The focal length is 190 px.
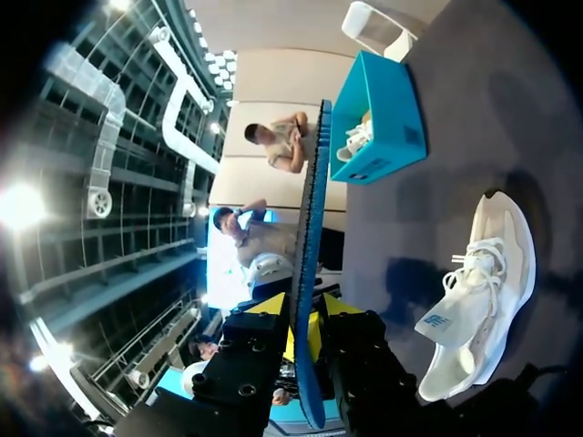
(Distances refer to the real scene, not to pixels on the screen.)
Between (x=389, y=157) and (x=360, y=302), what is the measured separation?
0.537m

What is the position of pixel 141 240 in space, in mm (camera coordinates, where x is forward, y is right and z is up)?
(3758, -4368, -451)

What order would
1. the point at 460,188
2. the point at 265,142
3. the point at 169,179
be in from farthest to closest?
the point at 169,179 → the point at 265,142 → the point at 460,188

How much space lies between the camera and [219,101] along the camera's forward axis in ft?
16.328

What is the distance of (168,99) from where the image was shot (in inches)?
116.38

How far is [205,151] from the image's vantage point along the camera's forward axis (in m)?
5.097

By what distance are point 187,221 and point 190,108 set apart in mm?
3727

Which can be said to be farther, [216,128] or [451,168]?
[216,128]

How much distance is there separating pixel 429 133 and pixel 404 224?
235mm

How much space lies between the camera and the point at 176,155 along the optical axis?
431.5cm

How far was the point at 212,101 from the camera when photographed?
4690 millimetres

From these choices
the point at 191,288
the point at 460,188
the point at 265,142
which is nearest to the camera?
the point at 460,188

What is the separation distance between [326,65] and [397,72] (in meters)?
2.009

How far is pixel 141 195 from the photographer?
11.692ft

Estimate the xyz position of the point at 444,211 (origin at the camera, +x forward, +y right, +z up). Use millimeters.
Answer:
(297, 271, 24)

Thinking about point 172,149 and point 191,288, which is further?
point 191,288

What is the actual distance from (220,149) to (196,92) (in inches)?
85.96

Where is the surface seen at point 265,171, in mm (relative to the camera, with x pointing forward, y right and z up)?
(2036, -430, 579)

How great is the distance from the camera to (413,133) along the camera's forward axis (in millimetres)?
335

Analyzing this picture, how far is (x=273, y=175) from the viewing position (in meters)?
2.032

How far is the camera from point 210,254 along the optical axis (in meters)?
1.739

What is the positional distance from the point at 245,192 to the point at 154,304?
497.0 cm

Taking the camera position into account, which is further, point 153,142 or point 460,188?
point 153,142
